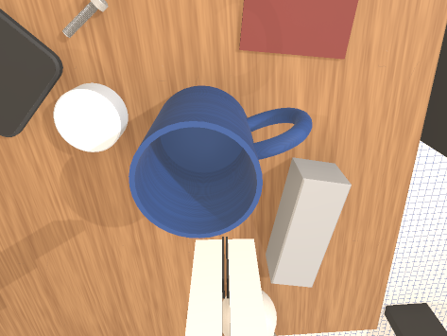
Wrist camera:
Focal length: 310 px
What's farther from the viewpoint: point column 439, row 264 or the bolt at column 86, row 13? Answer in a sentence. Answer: That would be point column 439, row 264.
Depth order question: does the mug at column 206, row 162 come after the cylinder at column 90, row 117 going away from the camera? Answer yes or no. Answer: yes
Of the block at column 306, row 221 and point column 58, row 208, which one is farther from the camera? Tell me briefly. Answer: Point column 58, row 208.
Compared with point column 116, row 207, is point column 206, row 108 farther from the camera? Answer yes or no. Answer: no
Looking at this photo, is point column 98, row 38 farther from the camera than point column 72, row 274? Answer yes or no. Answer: no
